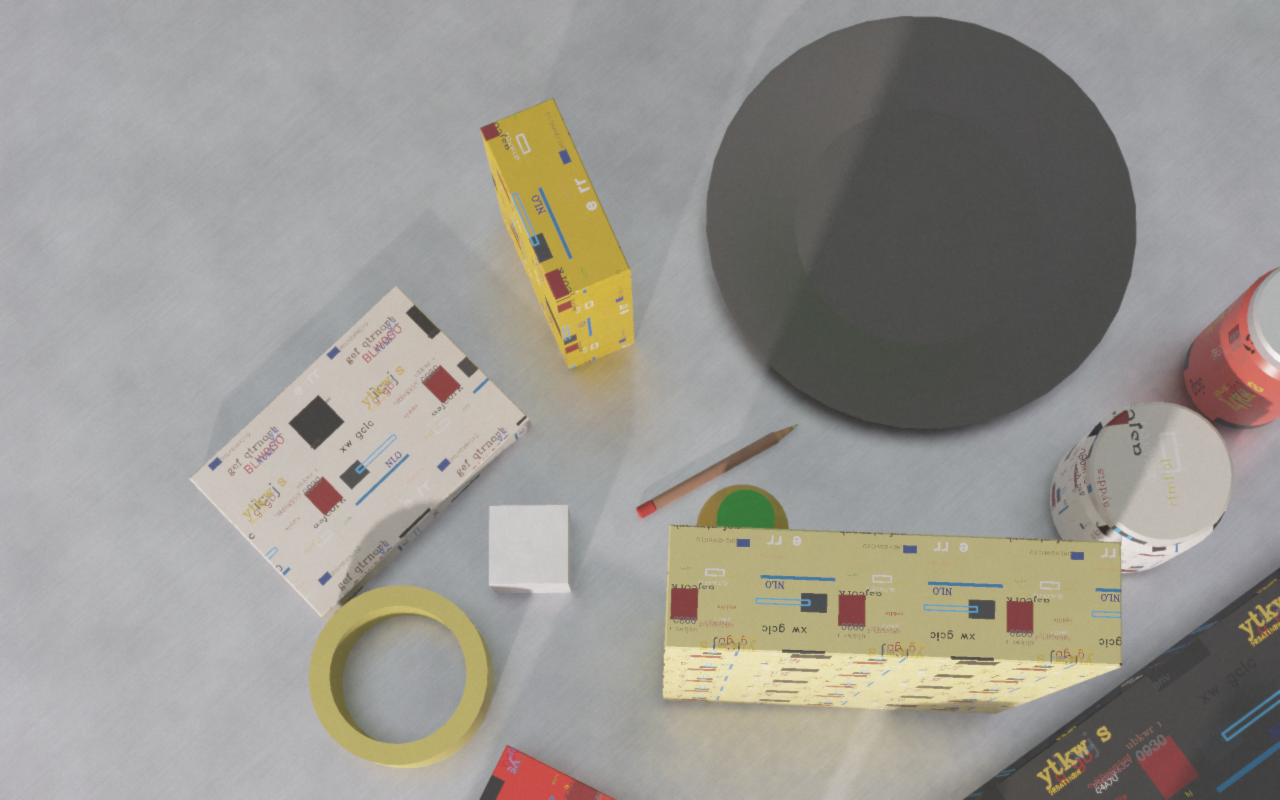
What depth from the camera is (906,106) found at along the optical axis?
1.257 metres

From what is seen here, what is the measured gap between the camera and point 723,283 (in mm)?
1219

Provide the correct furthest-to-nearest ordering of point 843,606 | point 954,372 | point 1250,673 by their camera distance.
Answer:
point 954,372, point 1250,673, point 843,606

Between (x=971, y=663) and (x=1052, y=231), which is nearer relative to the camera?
(x=971, y=663)

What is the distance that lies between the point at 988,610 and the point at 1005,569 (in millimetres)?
19

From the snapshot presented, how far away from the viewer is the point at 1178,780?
112.0 cm

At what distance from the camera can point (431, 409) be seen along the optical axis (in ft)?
3.940

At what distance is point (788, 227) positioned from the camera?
48.87 inches

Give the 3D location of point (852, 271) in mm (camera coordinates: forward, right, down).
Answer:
(1237, 127, -77)

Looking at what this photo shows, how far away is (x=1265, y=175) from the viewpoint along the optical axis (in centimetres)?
125.1

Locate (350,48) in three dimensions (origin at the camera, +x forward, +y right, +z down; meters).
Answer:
(1.273, -0.178, -0.216)

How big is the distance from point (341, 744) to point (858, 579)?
38.7cm

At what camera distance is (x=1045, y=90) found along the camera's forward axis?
1.247 m

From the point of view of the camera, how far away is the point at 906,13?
1.275 meters

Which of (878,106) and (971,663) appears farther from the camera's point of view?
(878,106)

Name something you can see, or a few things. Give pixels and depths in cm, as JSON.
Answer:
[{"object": "pen", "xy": [712, 472], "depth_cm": 120.9}]

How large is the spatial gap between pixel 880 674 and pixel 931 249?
1.200 ft

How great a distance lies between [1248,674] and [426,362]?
494 mm
